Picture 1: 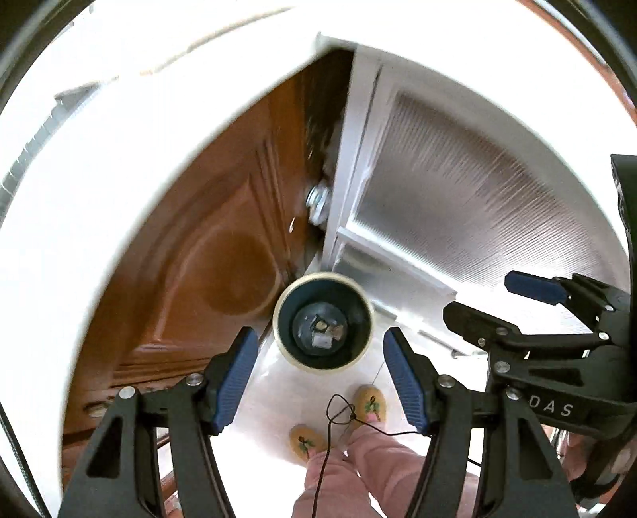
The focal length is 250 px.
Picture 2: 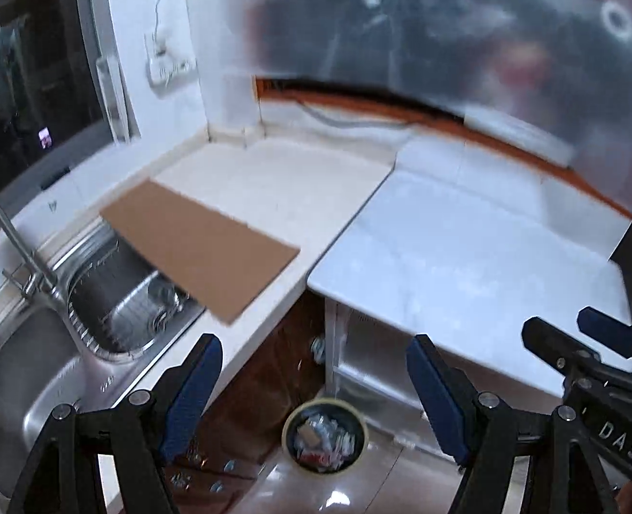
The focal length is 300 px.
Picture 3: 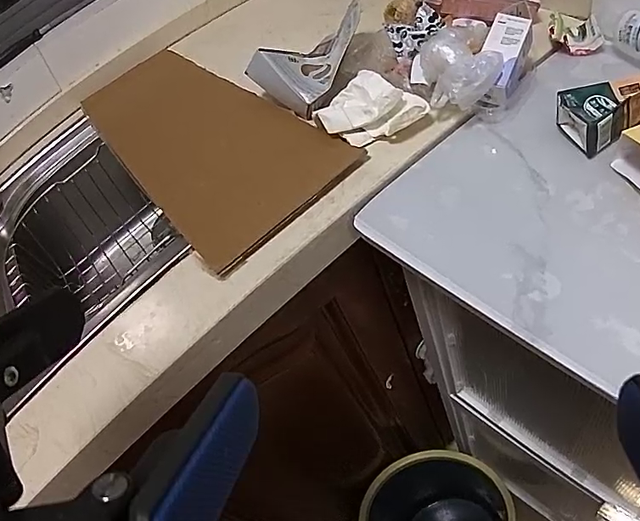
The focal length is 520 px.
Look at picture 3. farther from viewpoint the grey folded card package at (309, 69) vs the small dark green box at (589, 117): The grey folded card package
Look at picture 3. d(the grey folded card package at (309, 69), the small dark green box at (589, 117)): 11.9 inches
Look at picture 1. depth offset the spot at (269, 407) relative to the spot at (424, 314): 7.6 inches
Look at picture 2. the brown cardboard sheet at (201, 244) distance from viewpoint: 19.2 inches
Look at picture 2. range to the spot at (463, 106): 17.8 inches
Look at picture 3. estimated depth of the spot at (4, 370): 4.3 inches
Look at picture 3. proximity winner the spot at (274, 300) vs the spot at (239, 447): The spot at (239, 447)
